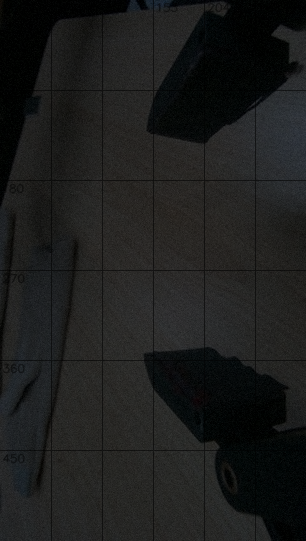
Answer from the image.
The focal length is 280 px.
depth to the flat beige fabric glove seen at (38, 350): 10.4 inches
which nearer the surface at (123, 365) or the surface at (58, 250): the surface at (123, 365)
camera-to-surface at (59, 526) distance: 9.1 inches
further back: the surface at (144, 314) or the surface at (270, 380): the surface at (144, 314)
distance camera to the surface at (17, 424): 10.4 inches
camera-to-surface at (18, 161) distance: 14.3 inches
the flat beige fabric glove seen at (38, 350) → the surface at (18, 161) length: 9.9 inches
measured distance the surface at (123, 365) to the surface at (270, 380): 5.3 inches
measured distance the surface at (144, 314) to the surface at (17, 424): 7.6 inches
